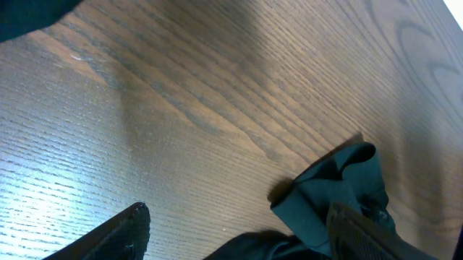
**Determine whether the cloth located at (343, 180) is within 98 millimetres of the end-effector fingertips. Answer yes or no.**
no

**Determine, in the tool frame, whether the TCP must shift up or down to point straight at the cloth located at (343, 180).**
down

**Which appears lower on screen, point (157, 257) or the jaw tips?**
point (157, 257)

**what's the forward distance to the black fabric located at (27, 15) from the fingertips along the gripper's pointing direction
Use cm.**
9 centimetres

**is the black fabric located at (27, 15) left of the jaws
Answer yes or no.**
yes

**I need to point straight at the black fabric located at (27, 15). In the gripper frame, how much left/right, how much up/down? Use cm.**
left: 13 centimetres / up: 7 centimetres

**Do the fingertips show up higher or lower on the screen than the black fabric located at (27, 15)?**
lower

